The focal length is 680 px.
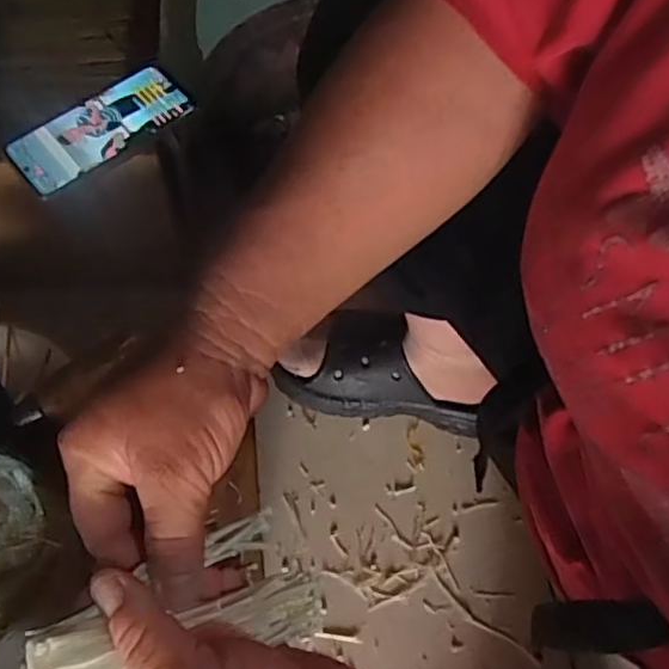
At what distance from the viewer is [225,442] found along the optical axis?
264mm

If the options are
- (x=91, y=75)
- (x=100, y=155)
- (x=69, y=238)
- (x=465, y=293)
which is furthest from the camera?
(x=91, y=75)

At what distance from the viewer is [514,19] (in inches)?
10.95

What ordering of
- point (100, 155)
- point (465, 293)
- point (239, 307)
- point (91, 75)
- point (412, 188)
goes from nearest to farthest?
point (239, 307) < point (412, 188) < point (465, 293) < point (100, 155) < point (91, 75)

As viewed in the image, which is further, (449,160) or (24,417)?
(24,417)

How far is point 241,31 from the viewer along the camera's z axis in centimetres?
80.2

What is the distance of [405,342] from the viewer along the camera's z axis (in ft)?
2.223

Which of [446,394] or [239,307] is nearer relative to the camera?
[239,307]

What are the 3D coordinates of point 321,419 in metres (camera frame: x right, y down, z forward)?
(-0.016, 0.092, 0.723)

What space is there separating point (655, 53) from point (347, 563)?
1.774 feet

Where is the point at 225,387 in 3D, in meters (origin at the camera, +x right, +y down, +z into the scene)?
(-0.044, 0.021, 0.262)

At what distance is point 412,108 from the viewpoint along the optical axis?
287mm

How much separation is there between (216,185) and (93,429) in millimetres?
685

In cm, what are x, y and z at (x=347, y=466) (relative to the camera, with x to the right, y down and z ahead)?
(1.1, 13.9, 71.0)

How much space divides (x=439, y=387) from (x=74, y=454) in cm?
47.0

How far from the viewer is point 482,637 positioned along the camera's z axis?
647mm

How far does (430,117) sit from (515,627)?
0.536m

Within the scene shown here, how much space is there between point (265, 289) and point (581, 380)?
123 millimetres

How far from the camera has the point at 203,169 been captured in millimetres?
879

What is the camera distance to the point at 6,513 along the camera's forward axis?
15.28 inches

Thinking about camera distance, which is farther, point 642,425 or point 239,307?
point 239,307

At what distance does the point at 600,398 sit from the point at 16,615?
32.6 centimetres

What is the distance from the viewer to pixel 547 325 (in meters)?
0.272
